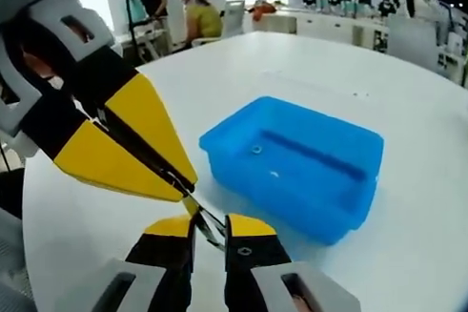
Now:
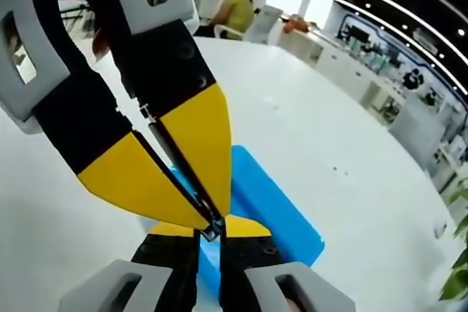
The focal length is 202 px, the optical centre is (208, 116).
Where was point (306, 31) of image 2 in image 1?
[274, 10]
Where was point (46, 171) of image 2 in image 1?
[89, 200]
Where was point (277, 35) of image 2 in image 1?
[250, 25]
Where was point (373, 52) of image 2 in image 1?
[342, 2]
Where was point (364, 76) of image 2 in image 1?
[344, 25]
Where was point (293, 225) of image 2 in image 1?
[344, 140]
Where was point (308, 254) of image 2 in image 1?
[371, 158]
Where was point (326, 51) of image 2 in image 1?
[300, 19]
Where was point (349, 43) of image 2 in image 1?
[317, 4]
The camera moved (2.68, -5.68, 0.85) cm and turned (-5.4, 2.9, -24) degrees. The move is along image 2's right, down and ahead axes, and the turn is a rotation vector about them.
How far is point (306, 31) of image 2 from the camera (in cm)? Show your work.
Same point in image 1: (274, 10)
Lens distortion: too large to triangulate
Estimated depth ≈ 257.9 cm
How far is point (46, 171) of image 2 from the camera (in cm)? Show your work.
Same point in image 1: (89, 200)
Lens distortion: too large to triangulate
Estimated depth ≈ 19.2 cm
